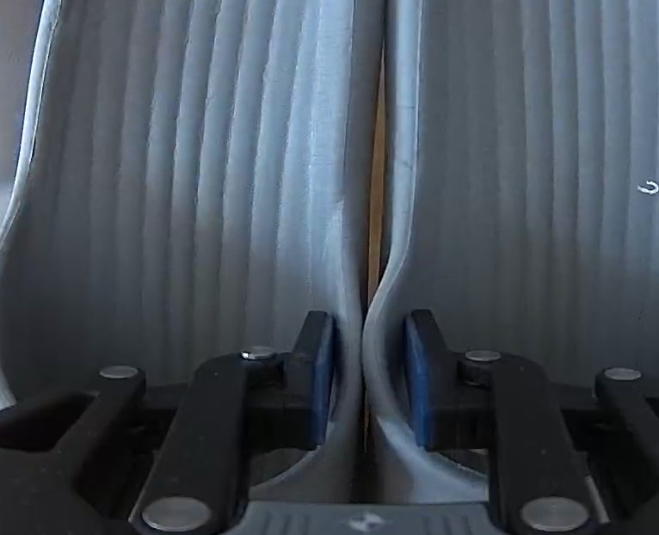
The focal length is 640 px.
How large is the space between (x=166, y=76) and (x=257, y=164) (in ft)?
0.104

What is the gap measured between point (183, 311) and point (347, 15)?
0.246 feet

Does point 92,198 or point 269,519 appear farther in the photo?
point 92,198

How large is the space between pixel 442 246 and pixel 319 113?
0.039m

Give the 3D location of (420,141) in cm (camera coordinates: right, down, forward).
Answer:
(1.9, -2.7, 13.4)

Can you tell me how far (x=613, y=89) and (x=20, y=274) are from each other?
14.6 cm

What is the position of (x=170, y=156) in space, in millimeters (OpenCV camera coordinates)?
(-37, -25, 144)

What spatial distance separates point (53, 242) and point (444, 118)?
0.096 metres

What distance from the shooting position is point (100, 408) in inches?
3.35

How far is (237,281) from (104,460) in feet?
0.227

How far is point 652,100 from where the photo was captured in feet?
0.434

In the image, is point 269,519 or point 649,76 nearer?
point 269,519

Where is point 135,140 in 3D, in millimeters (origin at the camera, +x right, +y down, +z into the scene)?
(-46, -29, 145)

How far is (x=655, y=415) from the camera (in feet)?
0.257

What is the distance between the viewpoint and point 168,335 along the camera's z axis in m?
0.144

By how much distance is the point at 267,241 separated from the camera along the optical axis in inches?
5.51

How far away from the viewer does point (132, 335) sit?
144mm

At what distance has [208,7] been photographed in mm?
142

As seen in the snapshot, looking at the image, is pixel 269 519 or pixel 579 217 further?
pixel 579 217

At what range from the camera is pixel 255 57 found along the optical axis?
0.459 feet

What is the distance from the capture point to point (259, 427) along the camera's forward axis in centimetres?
9.6
